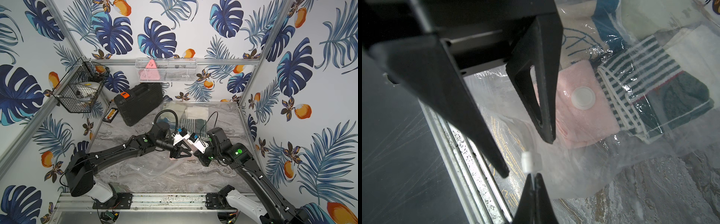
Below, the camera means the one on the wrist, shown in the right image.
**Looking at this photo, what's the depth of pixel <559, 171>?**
Roughly 0.301 meters.

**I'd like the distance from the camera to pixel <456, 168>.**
Roughly 0.313 meters.

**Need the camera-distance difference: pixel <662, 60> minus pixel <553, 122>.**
Roughly 0.245 meters.

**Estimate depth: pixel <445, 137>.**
Roughly 0.331 meters.

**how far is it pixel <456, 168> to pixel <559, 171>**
Roughly 0.256 meters.

